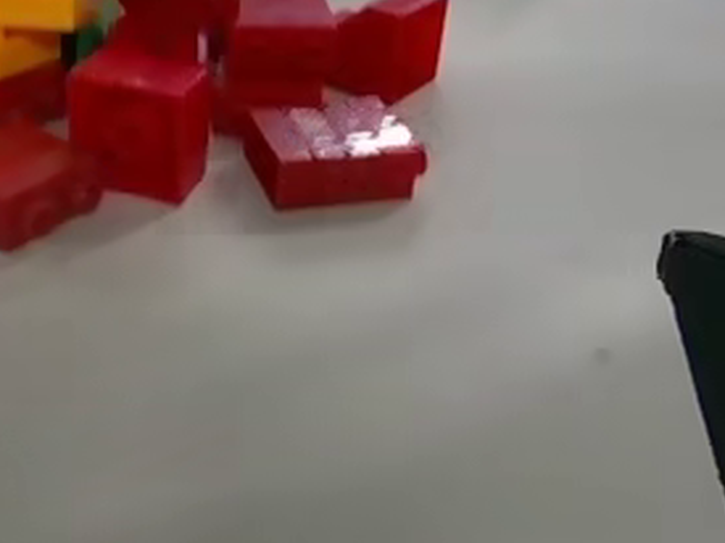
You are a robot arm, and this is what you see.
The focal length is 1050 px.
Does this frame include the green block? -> yep
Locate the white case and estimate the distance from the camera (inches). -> I can't tell, because I don't see any white case.
